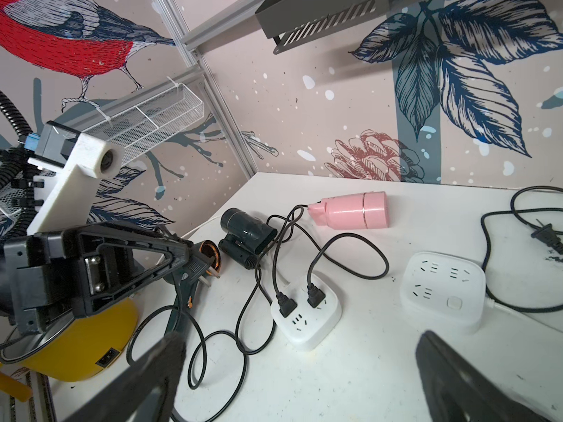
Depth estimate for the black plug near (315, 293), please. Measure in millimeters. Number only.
364
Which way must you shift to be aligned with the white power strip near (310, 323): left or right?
right
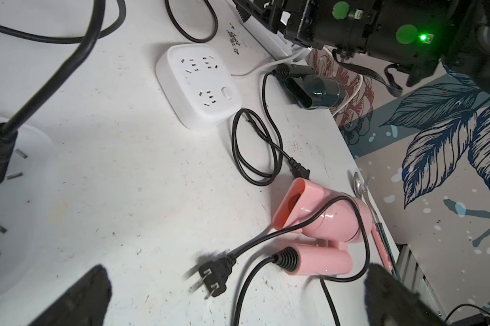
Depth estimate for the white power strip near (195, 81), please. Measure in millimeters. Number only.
310
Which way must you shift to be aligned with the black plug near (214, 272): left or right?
left
